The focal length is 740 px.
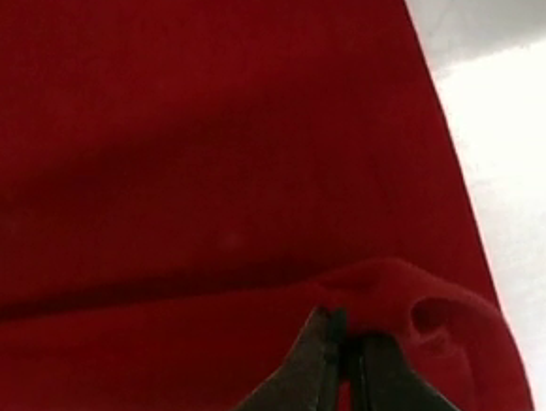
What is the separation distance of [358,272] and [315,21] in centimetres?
7.5

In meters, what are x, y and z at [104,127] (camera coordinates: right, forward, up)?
(-0.049, 0.226, 0.023)

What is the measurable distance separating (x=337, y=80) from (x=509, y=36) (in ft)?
0.173

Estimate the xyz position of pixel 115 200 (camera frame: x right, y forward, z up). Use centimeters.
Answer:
(-4.6, 22.8, 0.1)

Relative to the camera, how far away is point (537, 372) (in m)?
0.222

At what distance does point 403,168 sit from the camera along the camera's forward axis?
0.220 meters

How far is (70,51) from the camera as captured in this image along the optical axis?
0.744 ft

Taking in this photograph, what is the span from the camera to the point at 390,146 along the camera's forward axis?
8.65 inches

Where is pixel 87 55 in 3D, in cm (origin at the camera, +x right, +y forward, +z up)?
(-5.4, 22.6, 4.4)

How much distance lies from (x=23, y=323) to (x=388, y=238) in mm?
111

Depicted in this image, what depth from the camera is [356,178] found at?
0.723ft

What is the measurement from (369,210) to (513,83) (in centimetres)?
5.7

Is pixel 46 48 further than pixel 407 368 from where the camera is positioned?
Yes

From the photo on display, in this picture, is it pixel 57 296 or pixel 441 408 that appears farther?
pixel 57 296

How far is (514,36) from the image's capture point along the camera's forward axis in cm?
21.5

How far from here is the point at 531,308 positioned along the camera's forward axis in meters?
0.221

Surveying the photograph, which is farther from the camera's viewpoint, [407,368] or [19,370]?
[19,370]

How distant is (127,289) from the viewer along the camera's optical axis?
22.6cm

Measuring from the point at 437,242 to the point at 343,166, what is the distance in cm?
3.6

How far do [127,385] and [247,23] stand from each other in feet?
0.365

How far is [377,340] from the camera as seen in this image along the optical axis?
122mm
